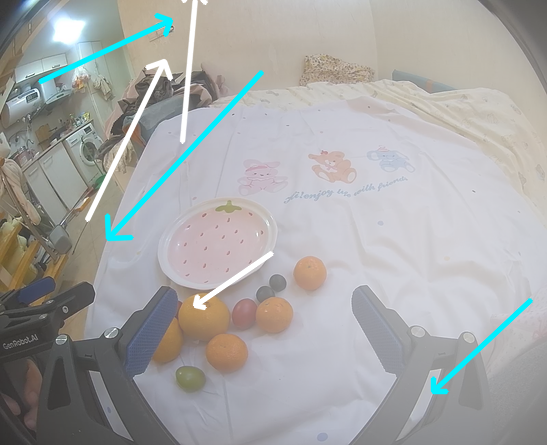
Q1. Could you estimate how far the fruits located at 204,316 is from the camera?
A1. 21.1 cm

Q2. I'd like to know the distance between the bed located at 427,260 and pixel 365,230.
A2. 11.4 cm

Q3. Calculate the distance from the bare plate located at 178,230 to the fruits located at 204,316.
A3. 19.9 cm

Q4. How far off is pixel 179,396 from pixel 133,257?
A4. 24.6 cm

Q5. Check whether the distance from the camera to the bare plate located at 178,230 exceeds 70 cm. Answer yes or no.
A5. No

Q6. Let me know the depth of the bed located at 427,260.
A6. 24.3 cm

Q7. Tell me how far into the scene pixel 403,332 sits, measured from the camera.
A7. 6.3 cm

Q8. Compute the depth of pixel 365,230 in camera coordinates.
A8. 30.9 cm

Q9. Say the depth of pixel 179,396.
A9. 16.2 cm

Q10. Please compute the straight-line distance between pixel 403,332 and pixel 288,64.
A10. 182.3 cm

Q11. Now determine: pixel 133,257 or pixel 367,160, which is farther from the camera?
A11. Pixel 367,160

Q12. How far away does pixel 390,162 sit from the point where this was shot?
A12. 42.3 cm

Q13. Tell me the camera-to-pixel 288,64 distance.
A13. 130.1 cm

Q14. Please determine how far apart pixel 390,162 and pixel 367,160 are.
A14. 5.8 cm

